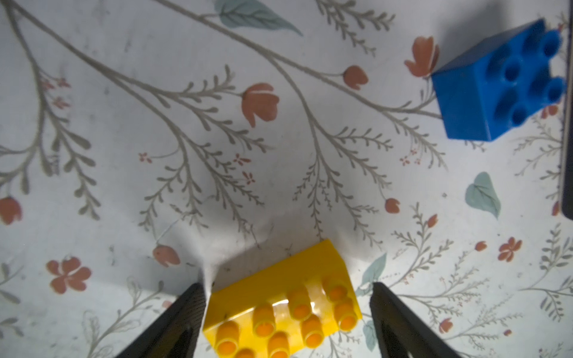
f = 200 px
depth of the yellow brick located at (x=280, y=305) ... 3.3 inches.
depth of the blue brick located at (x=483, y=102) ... 3.1 inches.
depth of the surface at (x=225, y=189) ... 3.5 inches.
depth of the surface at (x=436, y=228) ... 4.4 inches.
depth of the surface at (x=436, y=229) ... 4.4 inches.
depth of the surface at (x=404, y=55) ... 3.4 inches.
